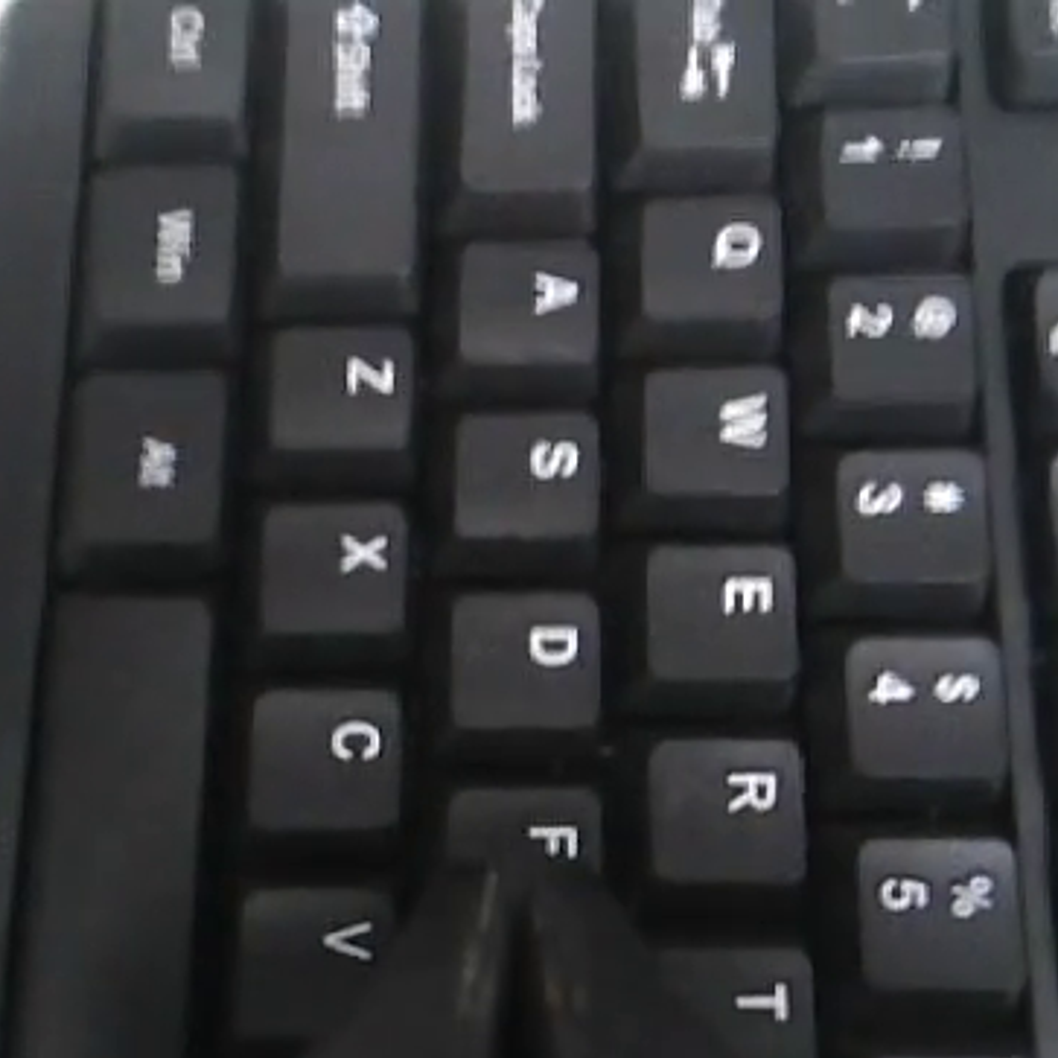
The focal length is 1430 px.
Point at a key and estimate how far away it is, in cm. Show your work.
Pixel: (345, 255)
Opposite edges: (280, 157), (417, 159)
Apparent size = sqrt((417 - 280)^2 + (159 - 157)^2) = 137 px
Actual size ≈ 1.4 cm
Depth = focal length * actual size / apparent size = 1430 * 1.4 / 137 = 14.6 cm
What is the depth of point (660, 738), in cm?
13.7
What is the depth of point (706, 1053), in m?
0.085
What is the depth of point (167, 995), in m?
0.133
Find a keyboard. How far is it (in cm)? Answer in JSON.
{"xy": [668, 444], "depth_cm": 14.3}
